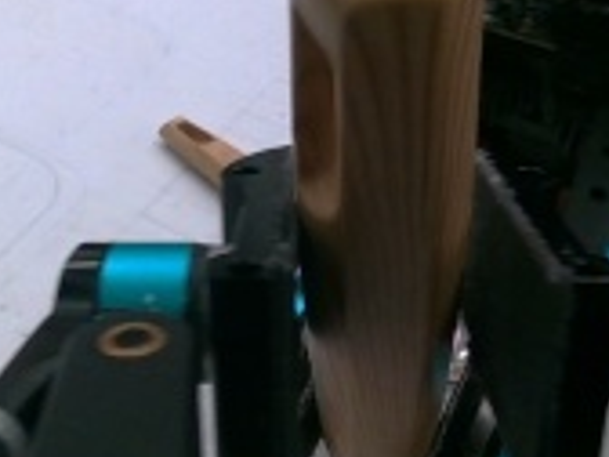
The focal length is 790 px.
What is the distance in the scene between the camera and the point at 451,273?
8.0cm

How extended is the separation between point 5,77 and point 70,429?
38.1cm

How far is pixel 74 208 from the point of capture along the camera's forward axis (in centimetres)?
34.4

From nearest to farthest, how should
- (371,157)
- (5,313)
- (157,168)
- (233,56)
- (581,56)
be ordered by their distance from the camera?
(371,157), (581,56), (5,313), (157,168), (233,56)

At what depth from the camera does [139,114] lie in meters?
0.399

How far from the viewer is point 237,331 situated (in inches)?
2.99

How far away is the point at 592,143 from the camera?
0.154 meters

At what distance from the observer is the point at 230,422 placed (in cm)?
7.9

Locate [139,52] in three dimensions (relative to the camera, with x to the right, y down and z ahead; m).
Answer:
(-0.094, -0.100, 0.441)

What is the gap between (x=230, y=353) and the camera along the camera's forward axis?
77 millimetres

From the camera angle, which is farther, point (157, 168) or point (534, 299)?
point (157, 168)

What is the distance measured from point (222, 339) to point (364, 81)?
2.8 cm

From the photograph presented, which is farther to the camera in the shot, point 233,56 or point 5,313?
point 233,56

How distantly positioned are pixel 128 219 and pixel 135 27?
0.535 feet

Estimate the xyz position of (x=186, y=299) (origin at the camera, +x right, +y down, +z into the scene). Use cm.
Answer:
(-1.2, 0.7, 8.0)

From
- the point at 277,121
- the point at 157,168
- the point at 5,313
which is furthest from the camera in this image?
the point at 277,121

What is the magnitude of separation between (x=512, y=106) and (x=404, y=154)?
10.9 centimetres

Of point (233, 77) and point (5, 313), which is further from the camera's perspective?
point (233, 77)

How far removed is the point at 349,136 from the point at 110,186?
0.301m

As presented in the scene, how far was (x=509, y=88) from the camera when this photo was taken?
17.1 centimetres

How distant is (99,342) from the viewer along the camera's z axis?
0.229 ft

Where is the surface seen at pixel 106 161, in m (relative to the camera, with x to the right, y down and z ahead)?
(-0.093, -0.032, 0.369)
